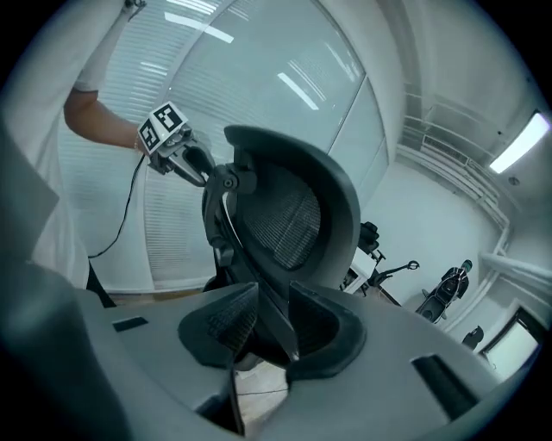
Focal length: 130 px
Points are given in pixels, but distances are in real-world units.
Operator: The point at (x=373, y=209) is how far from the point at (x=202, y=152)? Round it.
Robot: About 322 centimetres, straight-line.
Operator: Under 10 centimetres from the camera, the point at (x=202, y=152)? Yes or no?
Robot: No
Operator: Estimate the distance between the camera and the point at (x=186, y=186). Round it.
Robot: I'd say 60 centimetres.
